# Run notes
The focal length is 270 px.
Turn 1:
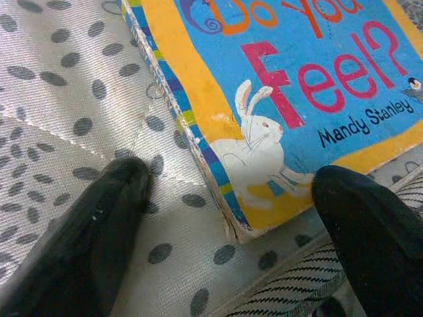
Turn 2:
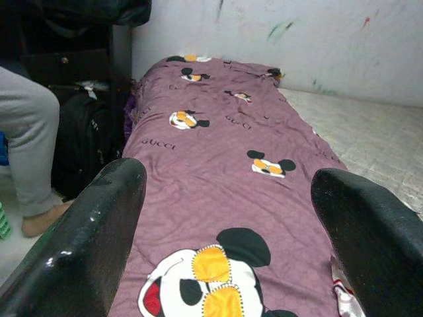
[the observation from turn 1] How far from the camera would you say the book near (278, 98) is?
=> Its depth is about 11.1cm.
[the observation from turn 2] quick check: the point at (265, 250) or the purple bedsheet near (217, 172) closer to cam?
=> The point at (265, 250) sits closer.
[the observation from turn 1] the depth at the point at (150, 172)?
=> Roughly 10.4cm.
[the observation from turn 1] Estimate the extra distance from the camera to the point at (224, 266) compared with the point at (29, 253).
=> That's about 3.1cm.
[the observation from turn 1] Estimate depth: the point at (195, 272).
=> Depth: 9.3cm.
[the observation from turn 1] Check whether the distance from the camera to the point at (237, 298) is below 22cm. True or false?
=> True
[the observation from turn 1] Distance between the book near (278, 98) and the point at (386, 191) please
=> I'd say 5.4cm.
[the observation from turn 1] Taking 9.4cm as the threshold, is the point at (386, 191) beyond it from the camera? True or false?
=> False
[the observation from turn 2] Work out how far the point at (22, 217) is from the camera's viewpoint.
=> Roughly 88.3cm.
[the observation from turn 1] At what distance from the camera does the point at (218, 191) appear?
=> Close to 9.3cm.
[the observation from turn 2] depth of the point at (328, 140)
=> 100.7cm, roughly.
